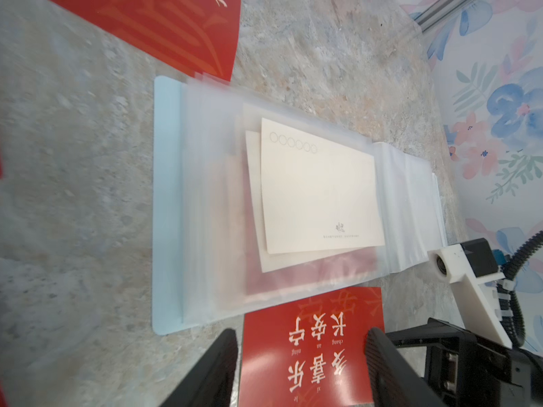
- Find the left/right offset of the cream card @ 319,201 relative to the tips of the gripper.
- Best guess: 14 millimetres right.
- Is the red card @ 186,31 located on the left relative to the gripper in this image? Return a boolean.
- True
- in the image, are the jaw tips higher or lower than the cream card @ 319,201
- In the image, the jaw tips appear lower than the cream card @ 319,201.
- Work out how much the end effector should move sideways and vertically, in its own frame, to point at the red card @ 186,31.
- It's 79 millimetres left and 118 millimetres up.
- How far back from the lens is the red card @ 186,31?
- Approximately 155 millimetres.
